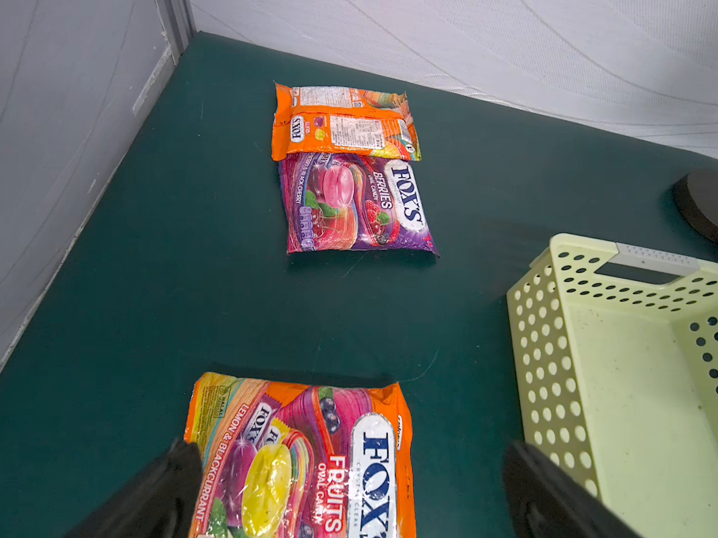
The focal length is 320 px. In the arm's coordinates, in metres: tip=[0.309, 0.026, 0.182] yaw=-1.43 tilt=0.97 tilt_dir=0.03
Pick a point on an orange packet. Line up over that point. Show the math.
Orange packet: at (305, 479)
Going straight down, the gripper lands at: (318, 463)
Error right in the picture ~ -0.008 m
Error up in the picture ~ -0.009 m
Picture right, in the arm's axes = (cos(yaw), sin(yaw)) = (cos(-1.43), sin(-1.43)) = (0.140, -0.990)
Picture up, in the arm's axes = (-sin(yaw), cos(yaw)) = (0.990, 0.140)
Move = error right * picture right + error up * picture up = -0.008 * (0.140, -0.990) + (-0.009) * (0.990, 0.140) = (-0.010, 0.007) m
Goal = tip + move = (0.309, 0.026) + (-0.010, 0.007) = (0.299, 0.033) m
Distance to move = sqrt((-0.010)**2 + 0.007**2) = 0.012 m
Already lined up (within 0.02 m)? 0.012 < 0.02, so yes
